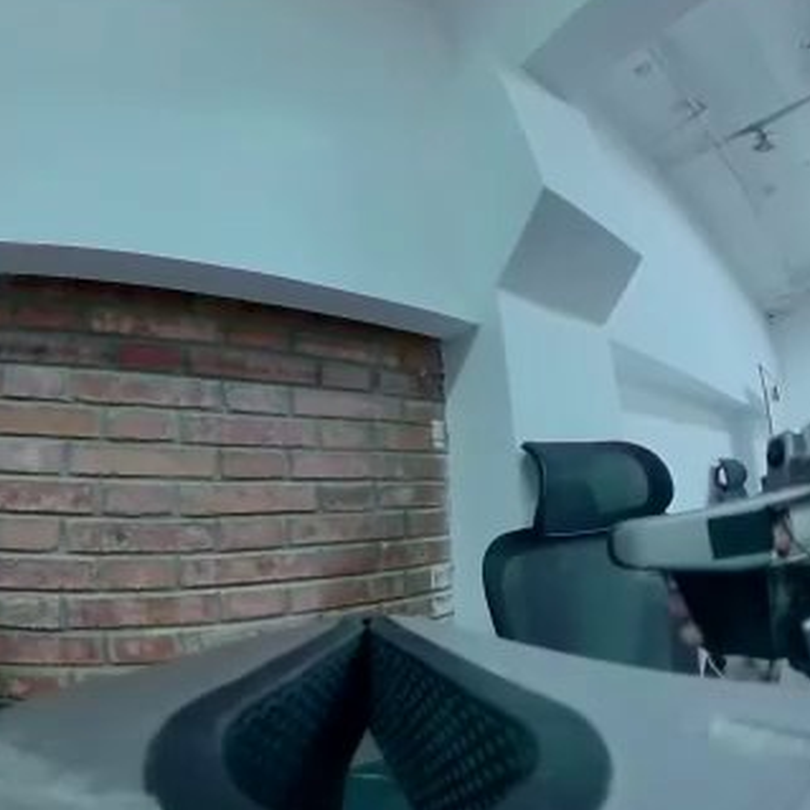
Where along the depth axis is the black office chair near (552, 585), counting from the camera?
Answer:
51.0 cm
